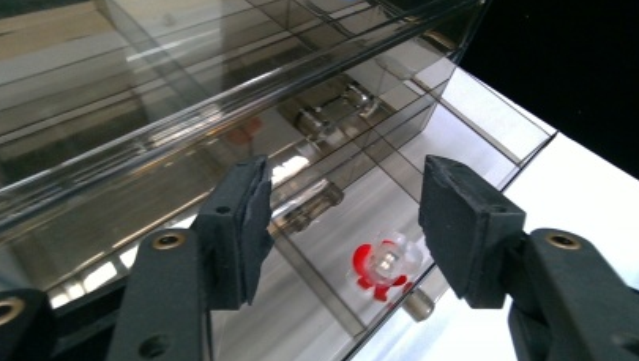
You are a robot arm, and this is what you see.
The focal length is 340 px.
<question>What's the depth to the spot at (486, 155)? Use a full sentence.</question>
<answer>From where the picture was taken, the spot at (486, 155) is about 25.0 cm away.</answer>
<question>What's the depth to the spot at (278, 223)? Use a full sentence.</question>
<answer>From where the picture was taken, the spot at (278, 223) is about 18.8 cm away.</answer>
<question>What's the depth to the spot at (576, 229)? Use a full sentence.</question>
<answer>From where the picture was taken, the spot at (576, 229) is about 22.0 cm away.</answer>
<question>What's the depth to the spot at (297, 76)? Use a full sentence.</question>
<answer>From where the picture was taken, the spot at (297, 76) is about 11.3 cm away.</answer>
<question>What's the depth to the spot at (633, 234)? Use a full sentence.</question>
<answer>From where the picture was taken, the spot at (633, 234) is about 22.4 cm away.</answer>
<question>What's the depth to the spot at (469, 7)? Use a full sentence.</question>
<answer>From where the picture was taken, the spot at (469, 7) is about 16.7 cm away.</answer>
